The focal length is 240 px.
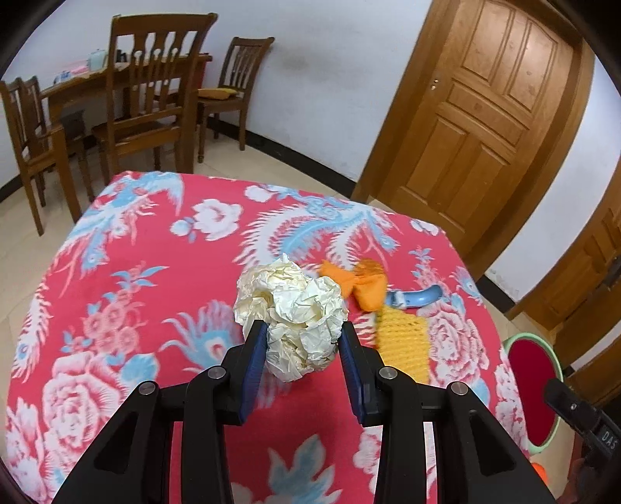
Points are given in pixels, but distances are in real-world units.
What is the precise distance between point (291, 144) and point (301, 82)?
467 millimetres

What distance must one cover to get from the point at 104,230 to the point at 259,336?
0.238 metres

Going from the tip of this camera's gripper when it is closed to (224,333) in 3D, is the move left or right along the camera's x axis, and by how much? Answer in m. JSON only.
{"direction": "left", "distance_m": 0.062}

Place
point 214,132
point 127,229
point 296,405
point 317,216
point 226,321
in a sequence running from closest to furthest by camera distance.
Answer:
point 296,405 < point 226,321 < point 127,229 < point 317,216 < point 214,132

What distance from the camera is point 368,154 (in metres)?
1.289

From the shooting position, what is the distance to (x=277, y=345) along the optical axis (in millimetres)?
111

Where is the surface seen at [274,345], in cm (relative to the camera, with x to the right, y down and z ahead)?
(-1.5, 3.9, 11.1)

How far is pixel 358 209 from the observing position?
13.93 inches

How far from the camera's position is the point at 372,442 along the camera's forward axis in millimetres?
140

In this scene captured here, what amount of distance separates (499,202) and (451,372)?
1.465m

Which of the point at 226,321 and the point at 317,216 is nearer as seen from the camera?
the point at 226,321

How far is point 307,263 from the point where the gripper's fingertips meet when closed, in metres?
0.123

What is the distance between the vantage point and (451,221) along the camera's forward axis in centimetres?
135.8

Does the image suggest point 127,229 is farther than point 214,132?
No

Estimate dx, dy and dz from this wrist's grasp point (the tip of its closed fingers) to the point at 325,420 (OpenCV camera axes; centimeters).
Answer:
(1.5, 7.7, 1.6)

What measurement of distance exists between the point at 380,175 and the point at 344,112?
0.455 meters

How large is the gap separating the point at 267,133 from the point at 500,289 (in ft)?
6.385

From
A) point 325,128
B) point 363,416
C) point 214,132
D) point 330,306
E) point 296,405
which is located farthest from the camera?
point 214,132

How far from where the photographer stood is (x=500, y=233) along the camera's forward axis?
3.362ft

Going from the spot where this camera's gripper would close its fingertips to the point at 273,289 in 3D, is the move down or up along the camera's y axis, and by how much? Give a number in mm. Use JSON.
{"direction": "up", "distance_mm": 23}

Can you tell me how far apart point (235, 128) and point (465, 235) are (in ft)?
6.267

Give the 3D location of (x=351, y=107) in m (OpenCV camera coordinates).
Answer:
(0.273, -0.933, 1.173)

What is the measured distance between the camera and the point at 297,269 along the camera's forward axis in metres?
0.127

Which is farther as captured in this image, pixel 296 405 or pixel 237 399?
pixel 296 405

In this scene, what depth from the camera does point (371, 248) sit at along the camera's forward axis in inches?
11.69

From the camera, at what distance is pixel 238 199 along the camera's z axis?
0.958 ft

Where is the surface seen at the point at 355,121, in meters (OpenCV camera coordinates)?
(0.297, -0.854, 1.213)
